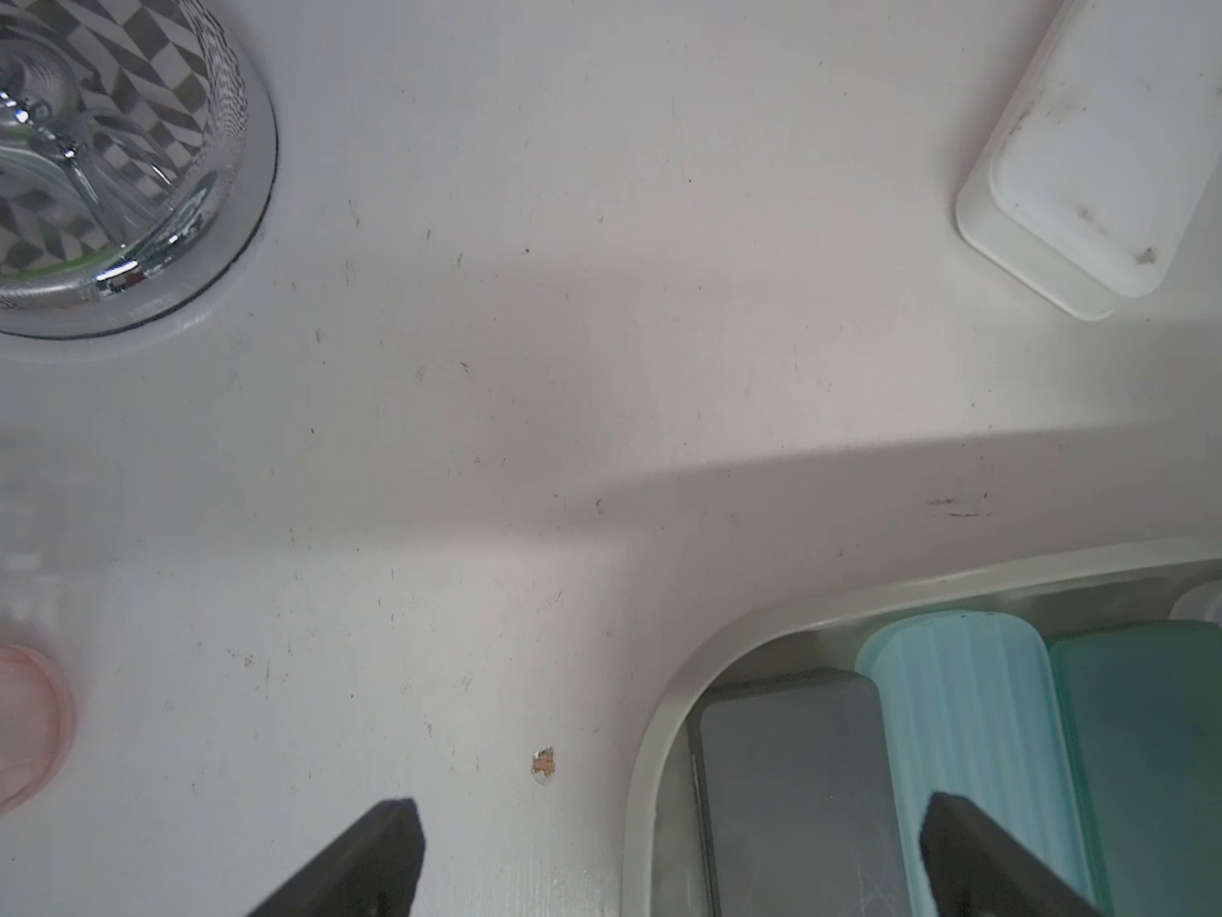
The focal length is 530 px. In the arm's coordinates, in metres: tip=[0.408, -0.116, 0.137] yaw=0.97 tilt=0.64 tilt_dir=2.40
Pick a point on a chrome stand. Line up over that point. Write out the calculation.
Chrome stand: pixel (44, 164)
Where the gripper would land: (593, 683)
Offset right in the image ≈ -0.205 m
Offset up in the image ≈ 0.179 m
Image right, in the arm's axes = (cos(yaw), sin(yaw)) = (cos(0.97), sin(0.97)) = (0.565, 0.825)
Image up, in the arm's axes = (-sin(yaw), cos(yaw)) = (-0.825, 0.565)
Move = offset right × image right + offset up × image up = -0.205 × (0.565, 0.825) + 0.179 × (-0.825, 0.565) = (-0.263, -0.068) m
New position = tip + move = (0.408, -0.116) + (-0.263, -0.068) = (0.145, -0.184) m
Length of the move = √((-0.263)² + (-0.068)²) = 0.272 m
Lined up to begin with (within 0.02 m)? 0.272 ≥ 0.02, so no
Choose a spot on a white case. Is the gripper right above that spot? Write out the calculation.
White case: pixel (1076, 148)
Where the gripper would land: (593, 683)
Offset right in the image ≈ 0.207 m
Offset up in the image ≈ 0.212 m
Image right, in the arm's axes = (cos(yaw), sin(yaw)) = (cos(0.97), sin(0.97)) = (0.565, 0.825)
Image up, in the arm's axes = (-sin(yaw), cos(yaw)) = (-0.825, 0.565)
Move = offset right × image right + offset up × image up = 0.207 × (0.565, 0.825) + 0.212 × (-0.825, 0.565) = (-0.058, 0.291) m
New position = tip + move = (0.408, -0.116) + (-0.058, 0.291) = (0.350, 0.175) m
Length of the move = √((-0.058)² + 0.291²) = 0.297 m
Lined up (within 0.02 m)? 0.297 ≥ 0.02, so no
